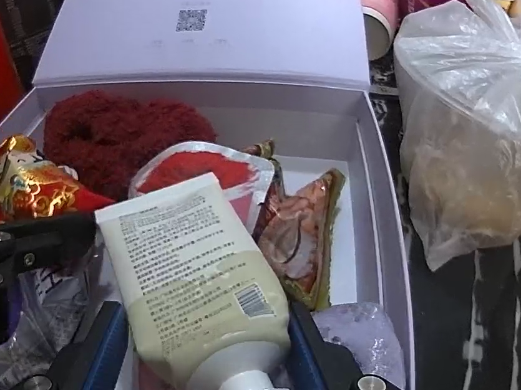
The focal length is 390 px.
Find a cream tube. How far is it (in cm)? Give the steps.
Location: (207, 308)
Edges: (133, 336), (280, 286)
Apparent span = √((280 − 133)² + (336 − 286)²) = 155 px
Actual span ≈ 4.7 cm
Depth = focal length × actual span ÷ apparent span = 390 × 4.7 ÷ 155 = 11.8 cm
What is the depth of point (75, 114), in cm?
20.6
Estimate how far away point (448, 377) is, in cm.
14.1
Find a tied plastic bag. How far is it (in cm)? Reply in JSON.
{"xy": [509, 105], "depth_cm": 13.0}
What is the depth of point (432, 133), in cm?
16.5
